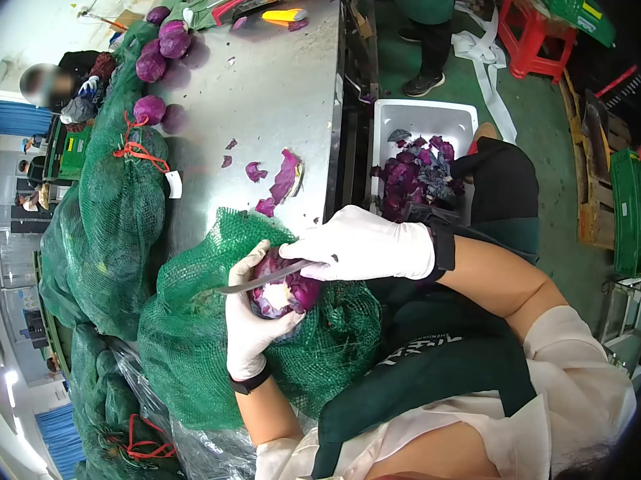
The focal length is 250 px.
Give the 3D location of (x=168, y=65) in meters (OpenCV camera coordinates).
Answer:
(-0.505, -0.602, 0.560)

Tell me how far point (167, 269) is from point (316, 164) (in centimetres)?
30.1

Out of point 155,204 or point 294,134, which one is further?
point 155,204

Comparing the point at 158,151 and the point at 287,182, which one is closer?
the point at 287,182

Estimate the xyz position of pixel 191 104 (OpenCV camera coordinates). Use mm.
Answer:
(-332, -359, 509)

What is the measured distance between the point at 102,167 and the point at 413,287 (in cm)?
75.6

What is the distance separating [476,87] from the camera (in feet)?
3.08

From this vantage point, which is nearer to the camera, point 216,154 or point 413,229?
point 413,229

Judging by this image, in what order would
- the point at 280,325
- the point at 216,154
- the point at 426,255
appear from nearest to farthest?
the point at 426,255 < the point at 280,325 < the point at 216,154

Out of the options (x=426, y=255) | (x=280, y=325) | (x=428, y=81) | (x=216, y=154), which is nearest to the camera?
(x=426, y=255)

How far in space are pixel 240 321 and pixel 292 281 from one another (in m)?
0.09

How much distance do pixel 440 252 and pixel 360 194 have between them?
2.659ft

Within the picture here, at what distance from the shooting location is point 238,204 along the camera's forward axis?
0.45 meters

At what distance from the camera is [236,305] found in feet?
0.94

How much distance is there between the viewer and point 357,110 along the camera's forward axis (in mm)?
963

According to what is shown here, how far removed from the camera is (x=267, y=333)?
0.28 m

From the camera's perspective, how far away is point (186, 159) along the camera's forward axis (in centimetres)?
51.4

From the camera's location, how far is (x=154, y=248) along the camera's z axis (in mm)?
576

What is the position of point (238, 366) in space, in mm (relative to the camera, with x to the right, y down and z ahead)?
(-108, 174, 291)

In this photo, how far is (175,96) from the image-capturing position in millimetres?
540

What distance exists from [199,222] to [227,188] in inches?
4.41

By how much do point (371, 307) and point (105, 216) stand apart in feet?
1.89

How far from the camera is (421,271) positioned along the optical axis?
234 millimetres
